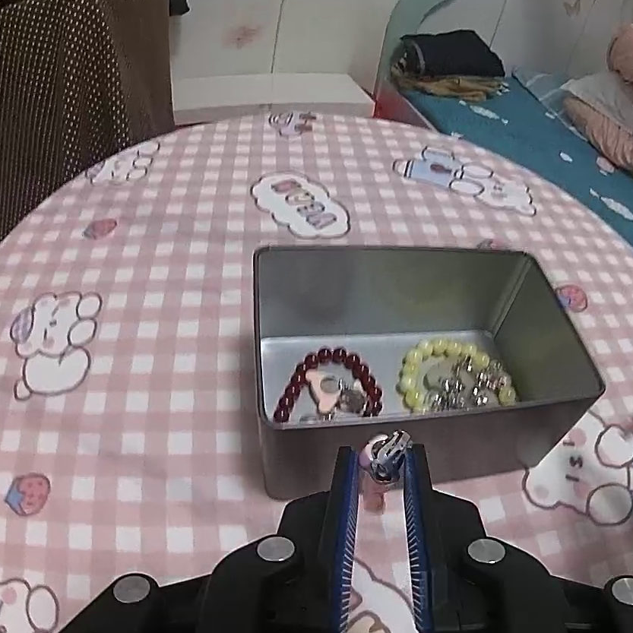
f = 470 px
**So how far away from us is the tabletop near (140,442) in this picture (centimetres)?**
20.5 cm from the camera.

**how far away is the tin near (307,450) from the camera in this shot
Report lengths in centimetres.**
Looks like 16.6 cm.

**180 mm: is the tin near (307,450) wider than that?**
no

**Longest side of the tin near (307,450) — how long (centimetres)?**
Roughly 16.8 cm at its longest.

